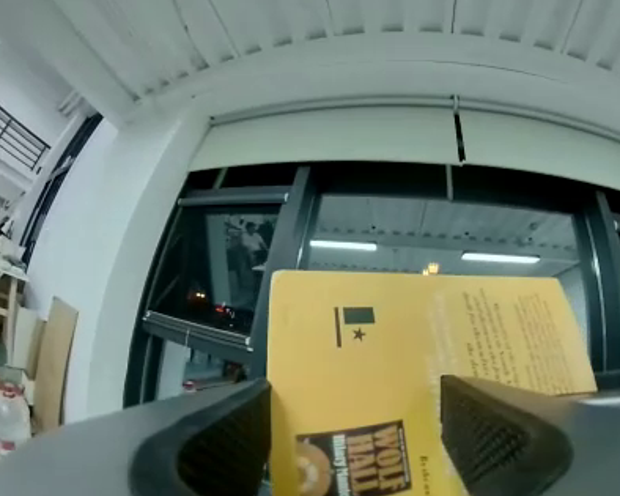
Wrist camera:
Input: Guess how far pixel 298,203 is from the lens. [metres] Return JSON.
Output: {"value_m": 1.20}
Input: Compute the depth of pixel 224,104 in camera coordinates. [metres] Return JSON.
Output: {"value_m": 1.60}
Input: Depth check: is pixel 538,85 in front of pixel 493,236 from the camera's point of view? Return JSON.
Output: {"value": true}
Input: If I'm looking through this camera, how far away is pixel 501,115 (metres)? Return JSON.
Output: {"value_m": 1.00}
Input: What is the distance between the camera and pixel 183,77 (metres)? Return JSON.
Output: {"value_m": 1.71}
